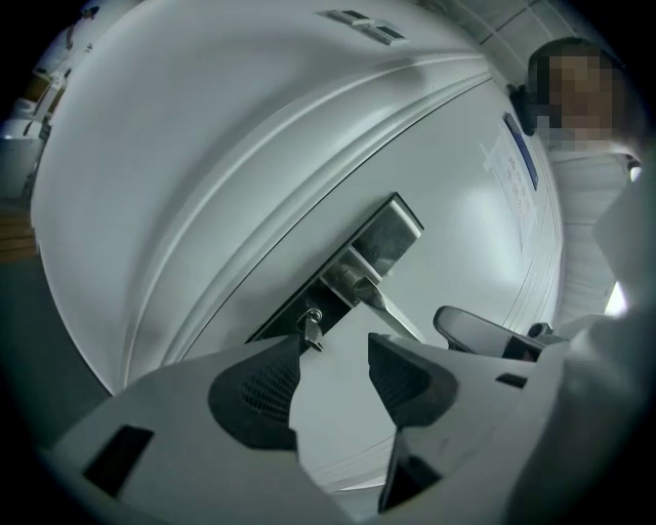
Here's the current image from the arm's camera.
Tell me the distance between the camera and point column 200, row 177. In metres, please.
0.139m
Tell me the distance between the camera and the white door located at column 344, row 209. In metres, please.
0.187m
Tell me the distance between the camera and the metal lock plate located at column 354, row 269. In metres, please.
0.184m
Tell me the distance between the camera and point column 231, row 192. In metres, please.
0.144m
Tell me the distance between the camera and point column 459, row 303. In metres, please.
0.243m
Tell me the distance between the camera and point column 462, row 320. In metres, please.
0.092m
How far from the camera would you say point column 429, row 225 is (metres)?
0.210m
Give me the direct distance from the white door located at column 344, row 209 to the metal lock plate located at column 354, row 269. In metres, please.
0.075m
